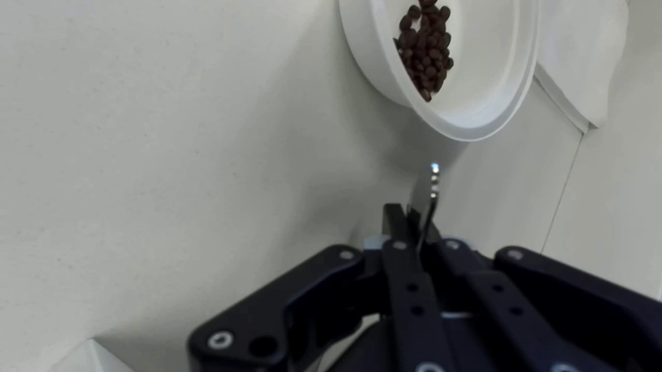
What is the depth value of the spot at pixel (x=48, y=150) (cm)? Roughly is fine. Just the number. 13
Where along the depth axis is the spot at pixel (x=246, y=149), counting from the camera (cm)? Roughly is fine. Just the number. 18
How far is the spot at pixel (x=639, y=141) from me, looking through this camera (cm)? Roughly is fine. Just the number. 42
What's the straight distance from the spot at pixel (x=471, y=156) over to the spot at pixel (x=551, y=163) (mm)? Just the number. 158
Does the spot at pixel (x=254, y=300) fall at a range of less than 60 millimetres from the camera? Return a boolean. false
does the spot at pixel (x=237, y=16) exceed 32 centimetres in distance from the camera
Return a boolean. false
